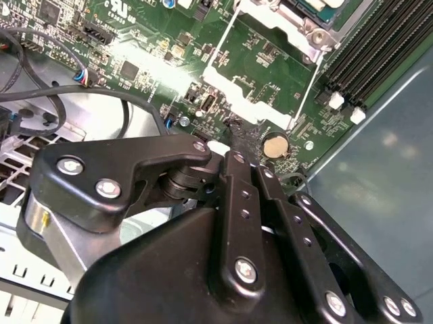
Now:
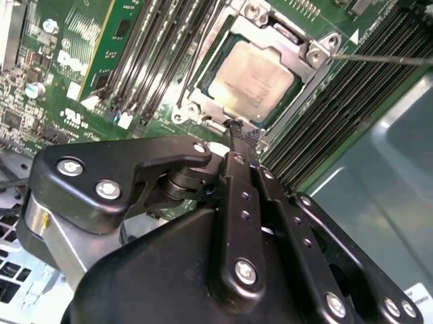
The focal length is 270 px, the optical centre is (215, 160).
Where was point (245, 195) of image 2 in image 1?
on the gripper
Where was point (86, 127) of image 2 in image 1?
[133, 21]
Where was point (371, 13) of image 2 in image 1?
out of view
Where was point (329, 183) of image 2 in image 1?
[403, 90]
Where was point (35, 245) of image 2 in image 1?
on the gripper
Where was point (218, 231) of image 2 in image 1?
on the gripper
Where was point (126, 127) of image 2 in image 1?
[186, 8]
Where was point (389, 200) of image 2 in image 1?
out of view
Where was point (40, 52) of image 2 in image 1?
out of view
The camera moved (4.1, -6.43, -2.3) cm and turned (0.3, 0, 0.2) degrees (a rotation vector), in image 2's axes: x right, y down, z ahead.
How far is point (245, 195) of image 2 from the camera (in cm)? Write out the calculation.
Same point in image 1: it moves with the camera, so can't triangulate
Estimated depth ≈ 9.5 cm
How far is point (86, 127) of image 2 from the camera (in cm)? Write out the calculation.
Same point in image 1: (133, 21)
Lens distortion: small
Without the rotation = (133, 21) rotated by (-0.3, 0, -0.2) degrees = (133, 23)
Disparity in y = 23 - 127 = -104 px
Pixels from centre = 23 - 160 = -137 px
Depth = (focal length × move down - pixels from centre × move ahead) / disparity = (270 × (-6.43) - (-137) × (-2.3)) / (-104) = (-1736.1 - 315.1) / (-104) = -2051.2 / (-104) = 19.7 cm
